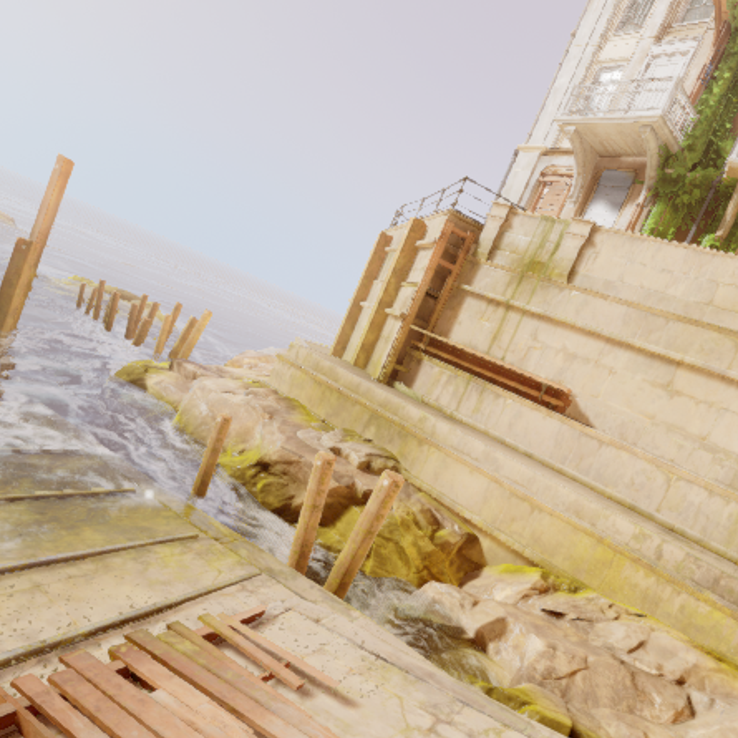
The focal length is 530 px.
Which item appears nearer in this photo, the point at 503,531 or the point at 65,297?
the point at 503,531

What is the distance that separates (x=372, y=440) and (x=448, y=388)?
8.64ft

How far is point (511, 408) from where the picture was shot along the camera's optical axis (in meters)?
12.8

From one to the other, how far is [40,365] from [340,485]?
1155 cm

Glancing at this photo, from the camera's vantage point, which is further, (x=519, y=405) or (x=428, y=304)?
(x=428, y=304)

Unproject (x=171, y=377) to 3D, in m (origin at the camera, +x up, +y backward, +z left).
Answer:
(-0.30, -15.32, 5.50)

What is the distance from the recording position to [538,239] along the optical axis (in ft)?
44.9

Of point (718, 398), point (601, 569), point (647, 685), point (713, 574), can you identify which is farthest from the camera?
point (718, 398)

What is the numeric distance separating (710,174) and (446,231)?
26.9 feet

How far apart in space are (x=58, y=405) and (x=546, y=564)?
12.7 m

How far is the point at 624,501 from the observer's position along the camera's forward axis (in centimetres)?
1057

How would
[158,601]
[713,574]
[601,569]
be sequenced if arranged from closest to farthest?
1. [158,601]
2. [713,574]
3. [601,569]

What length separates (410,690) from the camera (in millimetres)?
5814

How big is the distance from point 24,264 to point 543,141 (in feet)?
57.1

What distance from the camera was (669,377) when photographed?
10.9 metres

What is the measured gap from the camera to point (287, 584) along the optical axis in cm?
764

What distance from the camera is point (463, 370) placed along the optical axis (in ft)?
45.4

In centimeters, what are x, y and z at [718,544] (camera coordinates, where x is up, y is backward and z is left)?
(-334, -945, -665)

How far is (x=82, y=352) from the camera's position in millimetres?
20464

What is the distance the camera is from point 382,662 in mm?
6271

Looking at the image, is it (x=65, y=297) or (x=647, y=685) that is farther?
(x=65, y=297)

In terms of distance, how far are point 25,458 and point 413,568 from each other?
23.0 ft

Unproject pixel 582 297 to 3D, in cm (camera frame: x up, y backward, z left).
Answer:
(165, -1248, -511)
